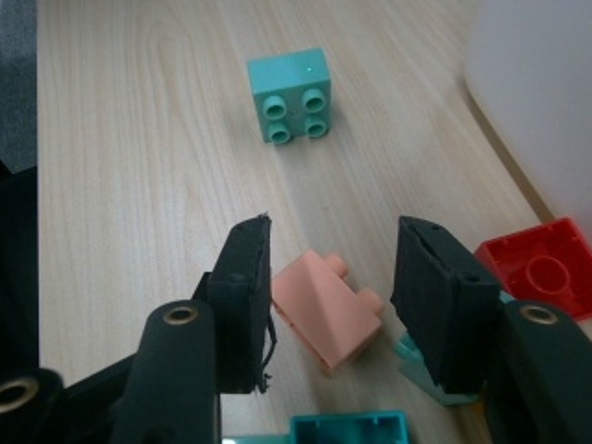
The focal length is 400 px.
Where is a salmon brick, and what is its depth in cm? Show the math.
Position in the image: (324, 309)
Opposite edges: (292, 262), (363, 347)
Size in the image = √((363 − 292)² + (347 − 262)²) = 111 px
Physical size ≈ 3.2 cm
Distance from the camera = focal length × physical size ÷ size in the image = 400 × 3.2 ÷ 111 = 11.5 cm
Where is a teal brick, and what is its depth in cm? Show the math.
Position in the image: (291, 91)
Opposite edges: (285, 53), (300, 135)
Size in the image = √((300 − 285)² + (135 − 53)²) = 83 px
Physical size ≈ 3.5 cm
Distance from the camera = focal length × physical size ÷ size in the image = 400 × 3.5 ÷ 83 = 16.9 cm
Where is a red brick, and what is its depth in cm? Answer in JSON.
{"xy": [550, 269], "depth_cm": 12.8}
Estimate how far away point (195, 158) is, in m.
0.183
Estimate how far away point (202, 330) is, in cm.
6.5
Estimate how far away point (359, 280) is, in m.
0.152
